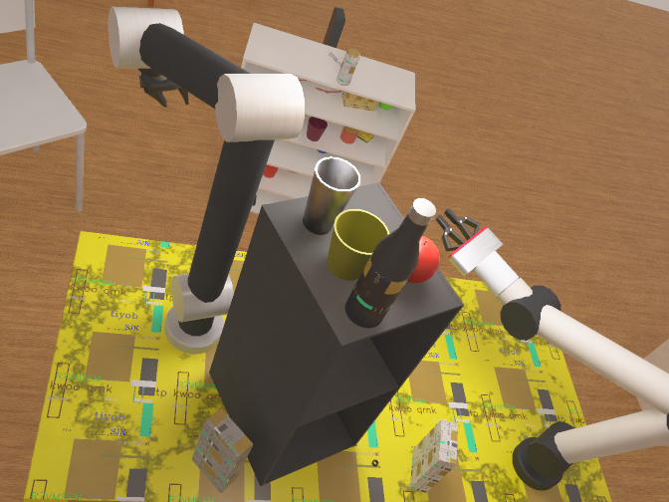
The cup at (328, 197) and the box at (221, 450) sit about 0.5 m from each other.
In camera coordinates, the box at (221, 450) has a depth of 1.2 m.
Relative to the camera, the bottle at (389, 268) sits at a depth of 0.9 m.
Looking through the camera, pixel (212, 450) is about 1.2 m away.
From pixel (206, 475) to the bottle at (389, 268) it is 0.7 m.
